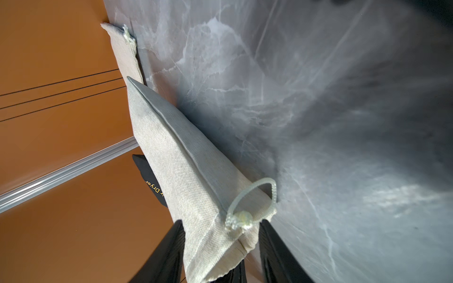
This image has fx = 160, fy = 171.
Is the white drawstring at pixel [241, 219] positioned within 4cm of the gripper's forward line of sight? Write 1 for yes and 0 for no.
1
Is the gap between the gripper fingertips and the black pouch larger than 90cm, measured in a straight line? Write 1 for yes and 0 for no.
0
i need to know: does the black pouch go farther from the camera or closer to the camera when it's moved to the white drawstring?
Closer.
